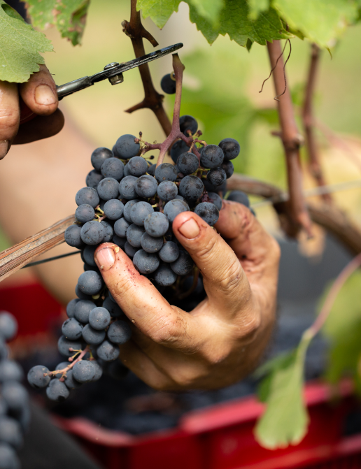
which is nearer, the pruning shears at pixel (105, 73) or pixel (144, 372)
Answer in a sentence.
Of the pruning shears at pixel (105, 73) and pixel (144, 372), the one in front from the camera's view is the pruning shears at pixel (105, 73).
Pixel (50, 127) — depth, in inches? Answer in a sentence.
Along the camera's viewing axis, pixel (50, 127) is 15.2 inches out.
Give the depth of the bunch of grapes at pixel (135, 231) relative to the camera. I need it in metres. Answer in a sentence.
The range from the camera to the bunch of grapes at pixel (135, 231) is 0.338 metres.
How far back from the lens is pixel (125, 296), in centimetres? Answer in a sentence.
The range from the camera to pixel (125, 296) is 34.3 centimetres.
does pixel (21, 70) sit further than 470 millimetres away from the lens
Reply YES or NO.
NO
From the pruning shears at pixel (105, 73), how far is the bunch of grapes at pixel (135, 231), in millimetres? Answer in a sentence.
The straight-line distance between the pruning shears at pixel (105, 73) and the bunch of grapes at pixel (135, 231) is 100 millimetres.
